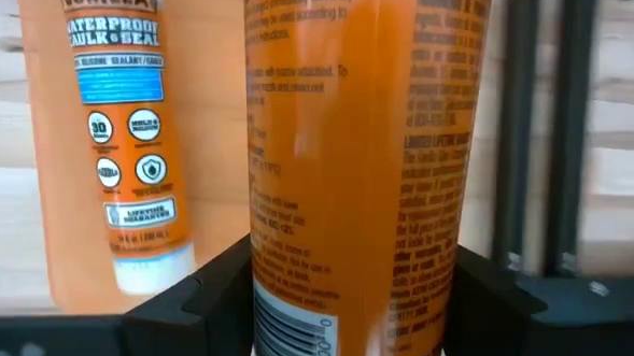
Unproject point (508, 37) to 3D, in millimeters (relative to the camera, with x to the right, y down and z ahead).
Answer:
(159, -117, 294)

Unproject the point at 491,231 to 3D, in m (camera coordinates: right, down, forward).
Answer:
(0.149, 0.046, 0.302)

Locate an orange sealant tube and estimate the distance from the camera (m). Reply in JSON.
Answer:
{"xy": [355, 138], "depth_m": 0.062}

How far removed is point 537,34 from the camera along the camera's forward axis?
291 mm

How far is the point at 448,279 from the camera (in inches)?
3.03

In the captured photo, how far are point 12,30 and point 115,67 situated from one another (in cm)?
11.8

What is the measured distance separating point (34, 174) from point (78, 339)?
0.839 feet

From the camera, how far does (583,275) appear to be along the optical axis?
29.8 centimetres

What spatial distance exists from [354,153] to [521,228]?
0.929 ft

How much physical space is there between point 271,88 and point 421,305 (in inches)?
2.10

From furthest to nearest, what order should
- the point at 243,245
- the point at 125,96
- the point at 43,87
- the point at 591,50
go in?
the point at 591,50 → the point at 43,87 → the point at 125,96 → the point at 243,245

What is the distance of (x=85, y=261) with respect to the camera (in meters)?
0.236

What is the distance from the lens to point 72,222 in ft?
0.766

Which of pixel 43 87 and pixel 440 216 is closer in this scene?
pixel 440 216

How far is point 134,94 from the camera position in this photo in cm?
17.8

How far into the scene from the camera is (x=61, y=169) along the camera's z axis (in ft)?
0.760

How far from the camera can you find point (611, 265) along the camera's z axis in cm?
30.7

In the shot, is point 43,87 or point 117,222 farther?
point 43,87
